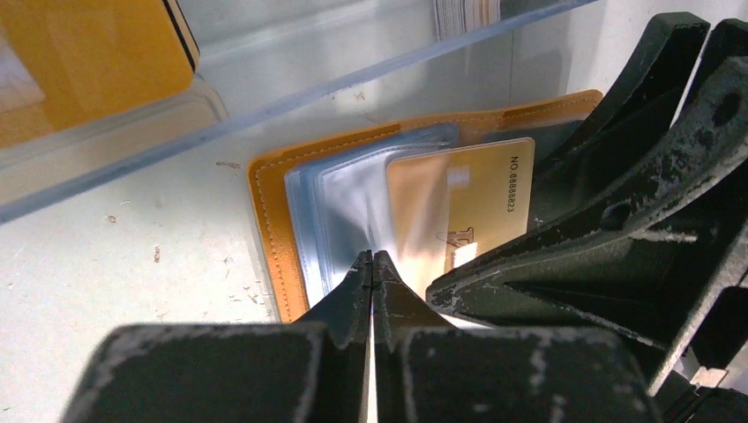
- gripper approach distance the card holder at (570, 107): 6 centimeters
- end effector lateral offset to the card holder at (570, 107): 9 centimeters right
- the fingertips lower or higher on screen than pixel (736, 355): Higher
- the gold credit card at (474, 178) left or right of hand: Right
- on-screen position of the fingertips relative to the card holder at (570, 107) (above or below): Below
